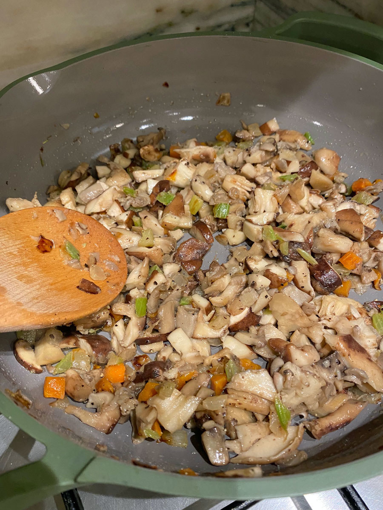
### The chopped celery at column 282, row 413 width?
The chopped celery at column 282, row 413: about 0.8 cm.

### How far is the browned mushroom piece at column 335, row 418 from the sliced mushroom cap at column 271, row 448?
Looks like 4.5 cm.

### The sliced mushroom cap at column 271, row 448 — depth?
29.5 cm, roughly.

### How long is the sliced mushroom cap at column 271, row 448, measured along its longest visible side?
Roughly 4.5 cm.

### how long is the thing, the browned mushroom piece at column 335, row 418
Roughly 3.9 cm at its longest.

